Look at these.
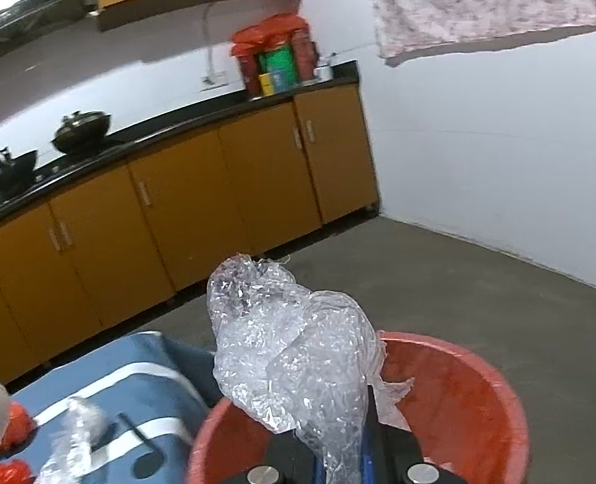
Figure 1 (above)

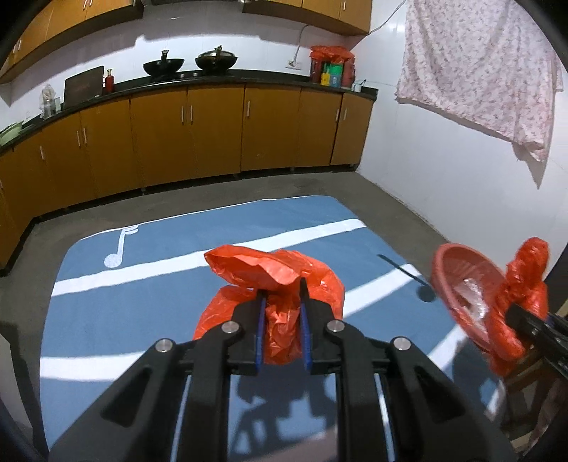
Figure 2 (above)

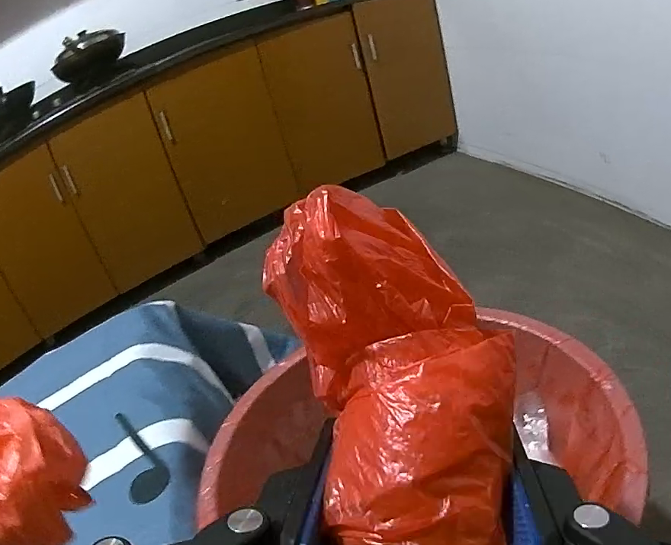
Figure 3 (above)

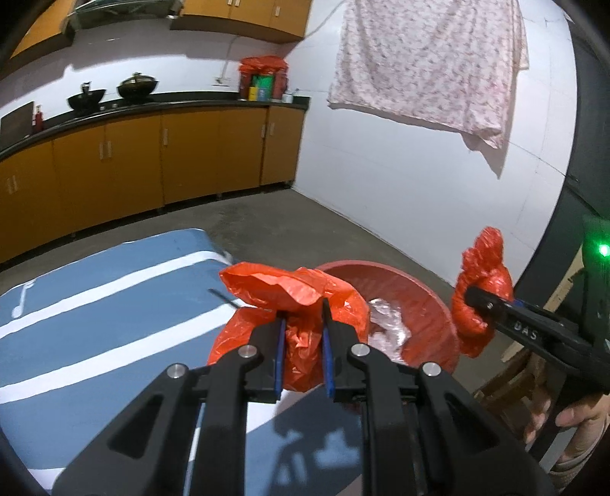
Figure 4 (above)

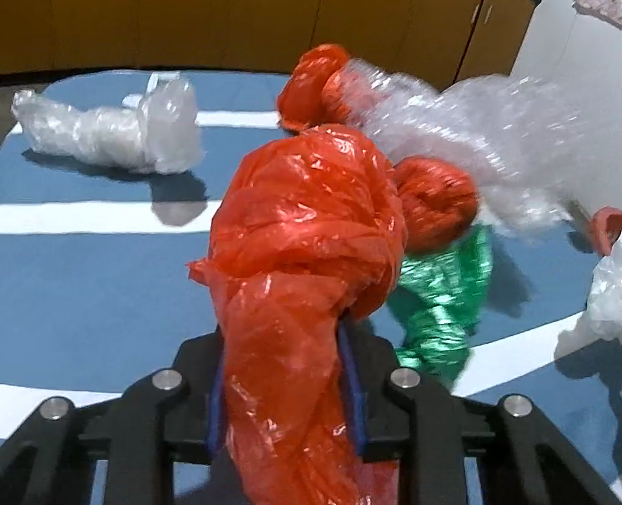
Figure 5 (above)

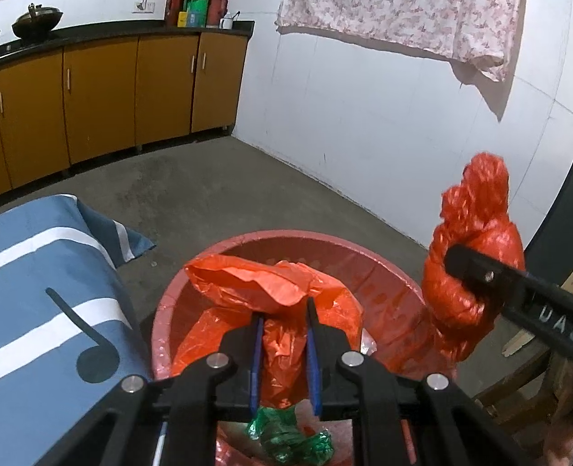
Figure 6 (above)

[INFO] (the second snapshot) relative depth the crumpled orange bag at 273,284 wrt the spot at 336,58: -1.40 m
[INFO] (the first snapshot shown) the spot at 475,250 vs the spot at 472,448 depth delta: 1.22 m
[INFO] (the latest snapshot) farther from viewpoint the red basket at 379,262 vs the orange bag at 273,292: the red basket
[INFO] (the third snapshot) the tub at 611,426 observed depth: 0.23 m
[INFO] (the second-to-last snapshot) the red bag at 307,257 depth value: 0.09 m
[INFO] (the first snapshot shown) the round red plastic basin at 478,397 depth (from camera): 0.30 m
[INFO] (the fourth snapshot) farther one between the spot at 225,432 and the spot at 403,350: the spot at 403,350
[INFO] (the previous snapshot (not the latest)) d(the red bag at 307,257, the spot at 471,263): 0.14 m
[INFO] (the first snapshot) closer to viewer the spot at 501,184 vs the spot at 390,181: the spot at 501,184
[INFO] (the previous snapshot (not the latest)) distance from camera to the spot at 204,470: 0.14 m
